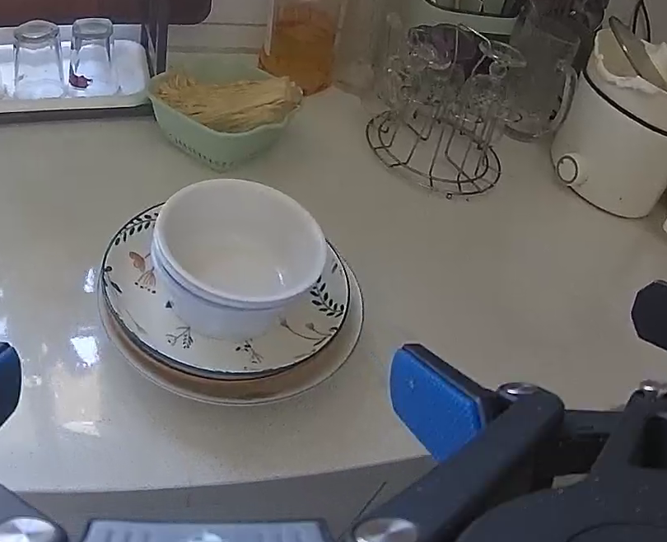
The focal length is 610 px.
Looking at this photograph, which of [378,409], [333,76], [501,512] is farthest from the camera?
[333,76]

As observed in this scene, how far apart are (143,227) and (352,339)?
186mm

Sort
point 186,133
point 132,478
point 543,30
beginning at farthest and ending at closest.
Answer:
point 543,30 → point 186,133 → point 132,478

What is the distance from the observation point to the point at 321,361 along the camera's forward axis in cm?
44.0

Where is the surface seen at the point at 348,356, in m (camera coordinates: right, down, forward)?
(0.012, 0.061, 0.444)

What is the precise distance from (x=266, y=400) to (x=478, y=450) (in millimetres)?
336

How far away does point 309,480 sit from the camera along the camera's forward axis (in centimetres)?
41.3

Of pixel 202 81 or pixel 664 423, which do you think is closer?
pixel 664 423

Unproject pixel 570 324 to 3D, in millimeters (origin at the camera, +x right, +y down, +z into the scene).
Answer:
(233, 56, 572)

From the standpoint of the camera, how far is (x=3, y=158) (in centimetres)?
55.6

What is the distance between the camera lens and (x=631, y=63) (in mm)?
616

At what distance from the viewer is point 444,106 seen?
724 mm

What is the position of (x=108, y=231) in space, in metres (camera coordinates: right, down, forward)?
(-0.199, -0.034, 0.522)

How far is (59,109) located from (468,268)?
0.461m

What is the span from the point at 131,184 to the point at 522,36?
0.525 metres

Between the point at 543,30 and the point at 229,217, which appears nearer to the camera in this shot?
the point at 229,217

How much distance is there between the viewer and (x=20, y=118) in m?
0.603

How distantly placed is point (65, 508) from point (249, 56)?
64.4cm

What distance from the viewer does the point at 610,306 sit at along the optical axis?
0.605 m

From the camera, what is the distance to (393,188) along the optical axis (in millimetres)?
660

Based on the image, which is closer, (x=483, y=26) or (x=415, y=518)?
(x=415, y=518)

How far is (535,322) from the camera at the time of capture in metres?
0.565

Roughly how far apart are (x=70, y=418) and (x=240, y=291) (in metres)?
0.155
